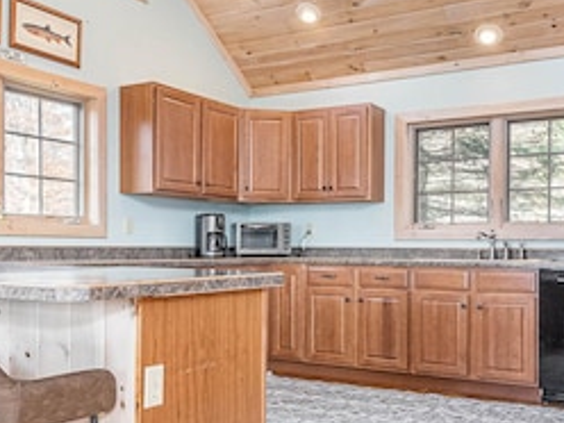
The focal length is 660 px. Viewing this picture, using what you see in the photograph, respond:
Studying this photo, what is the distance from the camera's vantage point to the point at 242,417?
2147mm

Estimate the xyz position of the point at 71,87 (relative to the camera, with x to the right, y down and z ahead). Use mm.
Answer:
(-1365, -799, 4366)

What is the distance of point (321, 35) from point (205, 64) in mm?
1002

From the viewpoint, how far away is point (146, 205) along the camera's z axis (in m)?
5.01

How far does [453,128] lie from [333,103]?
1.09 m

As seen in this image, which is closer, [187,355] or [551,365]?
[187,355]

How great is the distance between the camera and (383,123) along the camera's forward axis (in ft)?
17.9

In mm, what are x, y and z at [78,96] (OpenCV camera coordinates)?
(-1353, -758, 4469)

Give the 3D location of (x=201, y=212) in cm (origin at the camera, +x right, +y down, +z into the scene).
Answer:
(-68, 2, 561)

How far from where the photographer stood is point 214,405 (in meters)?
2.03

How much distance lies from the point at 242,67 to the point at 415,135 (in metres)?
1.67

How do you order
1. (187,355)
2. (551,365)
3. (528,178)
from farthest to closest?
1. (528,178)
2. (551,365)
3. (187,355)

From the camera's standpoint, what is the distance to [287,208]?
586cm

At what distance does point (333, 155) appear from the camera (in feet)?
17.6

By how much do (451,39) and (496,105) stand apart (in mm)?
603

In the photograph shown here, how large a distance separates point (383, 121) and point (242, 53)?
54.2 inches

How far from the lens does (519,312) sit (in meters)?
4.16

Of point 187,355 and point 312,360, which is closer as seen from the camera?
point 187,355

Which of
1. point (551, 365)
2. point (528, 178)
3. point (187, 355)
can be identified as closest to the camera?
point (187, 355)

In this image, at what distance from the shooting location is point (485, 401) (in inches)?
163

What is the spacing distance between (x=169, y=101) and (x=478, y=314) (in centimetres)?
262

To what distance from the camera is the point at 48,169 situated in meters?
4.38

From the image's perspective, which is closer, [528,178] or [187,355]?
[187,355]
